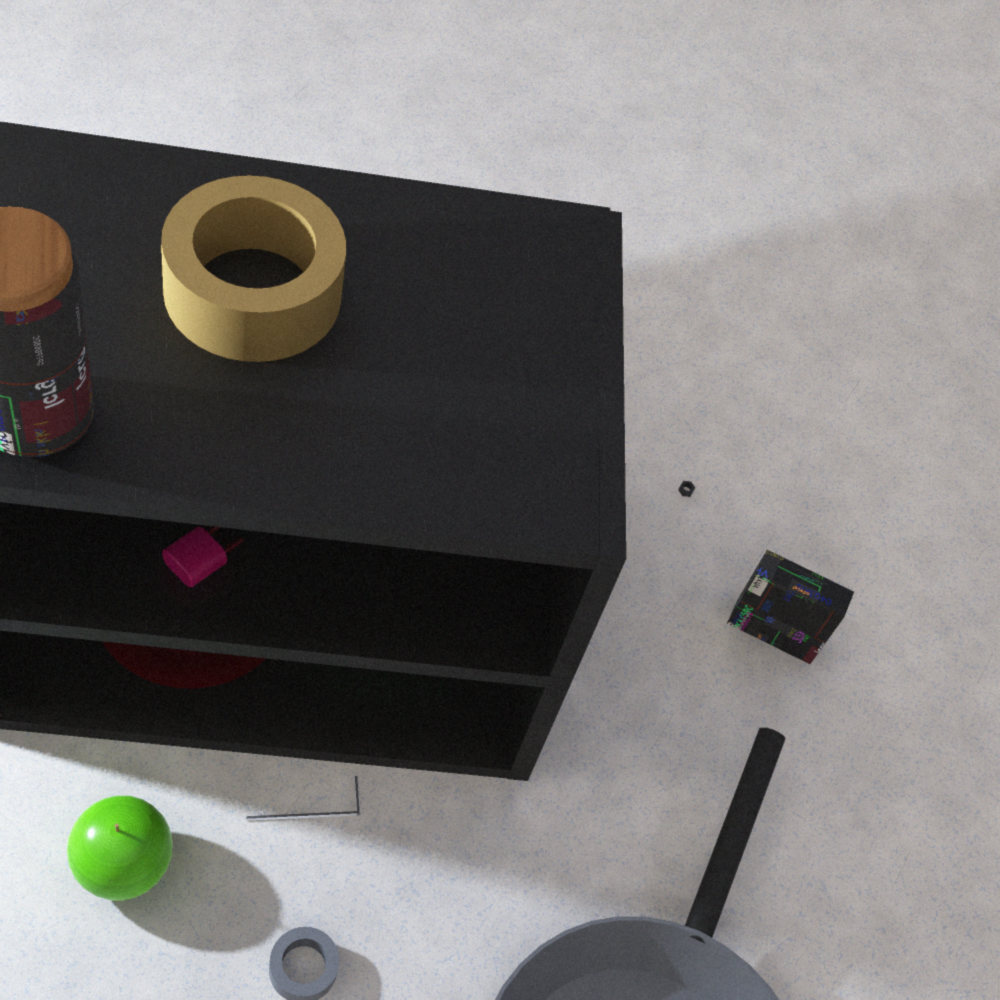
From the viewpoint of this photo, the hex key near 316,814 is 44.9 in away.
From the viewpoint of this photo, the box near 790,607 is 48.8 in away.
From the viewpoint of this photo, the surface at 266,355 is 36.9 in away.
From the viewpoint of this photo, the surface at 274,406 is 36.4 in away.
